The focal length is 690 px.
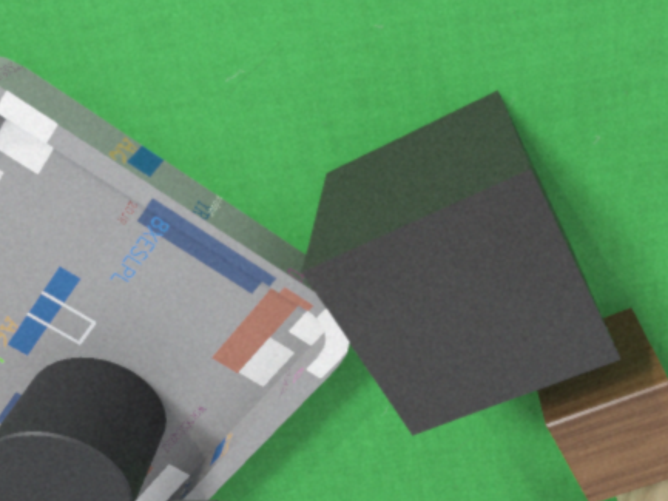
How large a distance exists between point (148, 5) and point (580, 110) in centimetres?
9.7

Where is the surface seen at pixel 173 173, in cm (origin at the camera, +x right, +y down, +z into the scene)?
(-3.8, -1.8, 16.4)

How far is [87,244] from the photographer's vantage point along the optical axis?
0.577 ft

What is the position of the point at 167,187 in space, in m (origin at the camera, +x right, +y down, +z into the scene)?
(-0.038, -0.015, 0.158)

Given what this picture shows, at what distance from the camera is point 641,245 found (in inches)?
6.51

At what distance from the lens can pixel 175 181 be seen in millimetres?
162

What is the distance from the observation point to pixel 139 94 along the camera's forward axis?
15.8cm

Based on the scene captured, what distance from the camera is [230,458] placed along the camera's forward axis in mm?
195

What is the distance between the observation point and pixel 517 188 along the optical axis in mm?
113

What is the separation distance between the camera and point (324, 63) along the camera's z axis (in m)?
0.15

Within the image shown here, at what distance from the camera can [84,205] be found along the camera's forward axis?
0.17 metres
